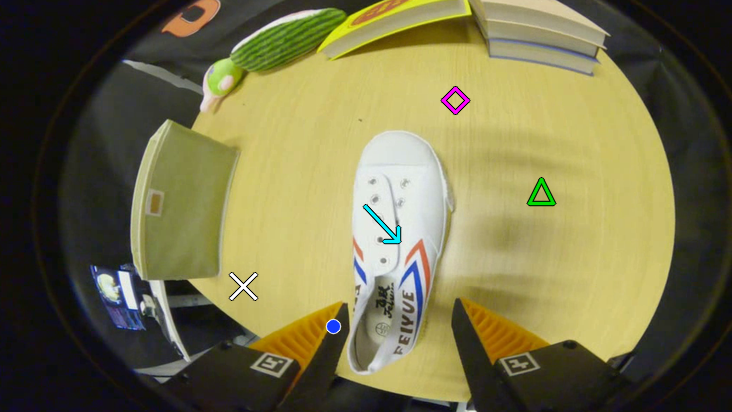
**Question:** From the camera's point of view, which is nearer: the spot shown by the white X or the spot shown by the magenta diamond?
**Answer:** The spot shown by the magenta diamond

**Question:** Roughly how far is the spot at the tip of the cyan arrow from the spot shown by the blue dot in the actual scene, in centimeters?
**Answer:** Approximately 9.1 cm

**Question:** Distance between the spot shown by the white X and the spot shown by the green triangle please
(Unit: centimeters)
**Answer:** Approximately 43.4 cm

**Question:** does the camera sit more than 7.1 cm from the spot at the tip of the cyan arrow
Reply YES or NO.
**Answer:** YES

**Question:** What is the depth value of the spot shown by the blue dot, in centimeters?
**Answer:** Approximately 11.4 cm

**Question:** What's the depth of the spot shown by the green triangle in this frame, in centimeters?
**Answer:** Approximately 17.7 cm

